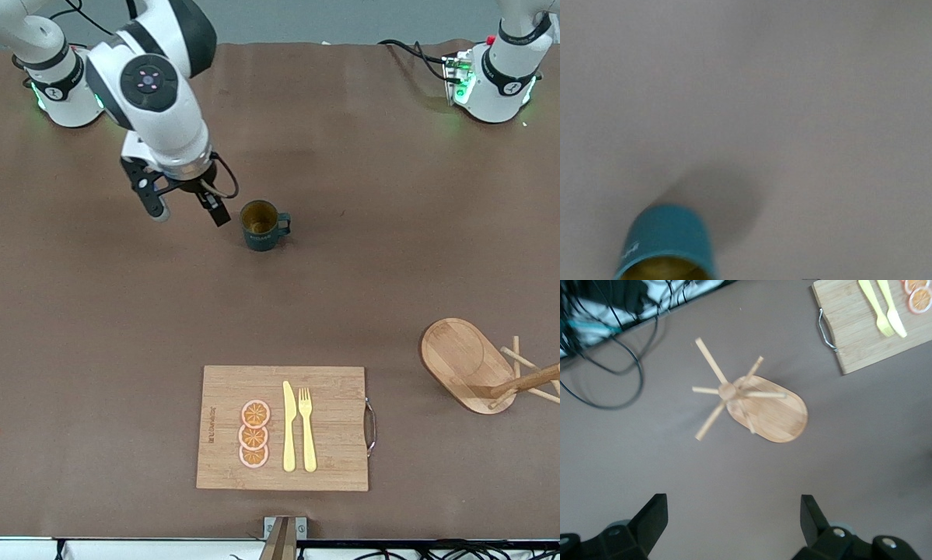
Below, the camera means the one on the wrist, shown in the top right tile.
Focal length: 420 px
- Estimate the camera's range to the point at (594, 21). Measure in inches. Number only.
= 13.0
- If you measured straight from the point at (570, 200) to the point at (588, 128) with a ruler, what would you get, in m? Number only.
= 0.067
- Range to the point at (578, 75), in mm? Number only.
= 338
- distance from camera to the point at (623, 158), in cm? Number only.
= 35.9
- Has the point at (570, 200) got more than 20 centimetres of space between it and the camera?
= yes
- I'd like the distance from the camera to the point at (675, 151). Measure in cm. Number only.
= 36.5
